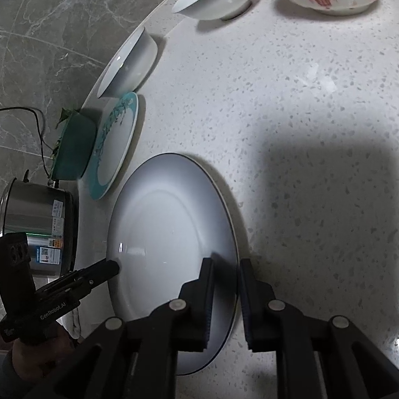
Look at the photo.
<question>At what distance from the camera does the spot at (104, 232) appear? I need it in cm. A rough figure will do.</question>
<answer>Close to 30 centimetres.</answer>
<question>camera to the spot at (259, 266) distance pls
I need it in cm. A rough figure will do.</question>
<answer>Looks like 12 centimetres.</answer>
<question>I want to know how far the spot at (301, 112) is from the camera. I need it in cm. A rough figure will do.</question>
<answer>12 centimetres.</answer>
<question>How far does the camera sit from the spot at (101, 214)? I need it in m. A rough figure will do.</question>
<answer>The depth is 0.33 metres.</answer>
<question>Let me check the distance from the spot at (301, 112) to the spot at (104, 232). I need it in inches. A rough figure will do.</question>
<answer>Estimated: 12 inches.</answer>
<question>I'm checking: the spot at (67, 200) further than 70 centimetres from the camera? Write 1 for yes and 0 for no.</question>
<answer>0</answer>
